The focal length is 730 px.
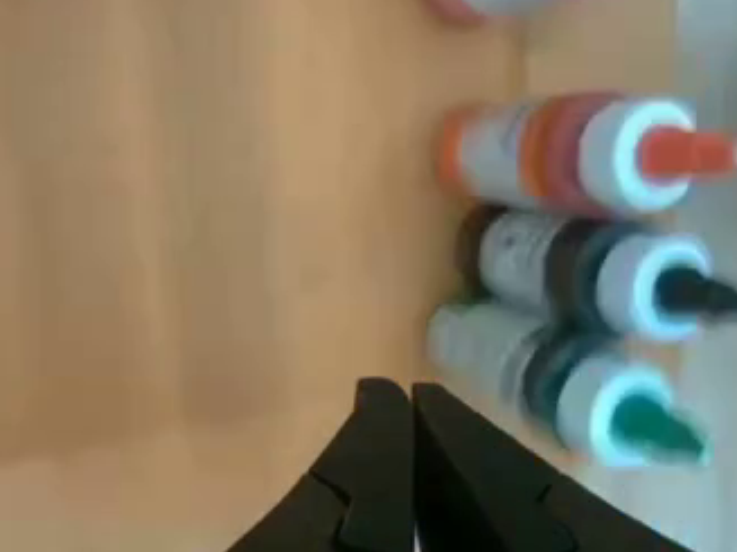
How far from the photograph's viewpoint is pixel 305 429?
0.268 metres

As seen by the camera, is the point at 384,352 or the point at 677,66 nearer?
the point at 384,352

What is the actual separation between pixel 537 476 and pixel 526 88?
0.744 feet

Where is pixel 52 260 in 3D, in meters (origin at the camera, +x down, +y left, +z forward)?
(-0.005, 0.100, 0.228)

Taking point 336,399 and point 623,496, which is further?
point 623,496

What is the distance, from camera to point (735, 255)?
0.328 meters

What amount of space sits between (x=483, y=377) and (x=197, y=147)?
0.119 meters

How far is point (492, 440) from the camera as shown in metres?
0.084

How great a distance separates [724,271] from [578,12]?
13.3 cm

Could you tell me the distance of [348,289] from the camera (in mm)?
265

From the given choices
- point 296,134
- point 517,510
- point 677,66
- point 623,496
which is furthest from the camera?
point 623,496

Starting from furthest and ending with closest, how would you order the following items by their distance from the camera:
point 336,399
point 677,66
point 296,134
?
point 677,66 > point 336,399 > point 296,134

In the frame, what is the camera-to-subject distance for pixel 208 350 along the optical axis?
0.250 metres

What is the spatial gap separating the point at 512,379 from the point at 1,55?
0.592 feet

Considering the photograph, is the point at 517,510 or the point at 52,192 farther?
the point at 52,192

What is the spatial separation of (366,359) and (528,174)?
9.7 cm

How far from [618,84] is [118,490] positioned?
0.792ft

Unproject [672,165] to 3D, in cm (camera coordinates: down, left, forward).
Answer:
(-2.6, -7.2, 17.6)

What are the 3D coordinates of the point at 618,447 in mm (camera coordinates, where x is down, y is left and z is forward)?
(44, -65, 192)

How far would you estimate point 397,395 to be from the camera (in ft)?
0.326

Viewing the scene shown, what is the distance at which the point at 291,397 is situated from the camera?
264 millimetres

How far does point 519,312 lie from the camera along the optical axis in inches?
9.39

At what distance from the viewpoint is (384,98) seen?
0.258m
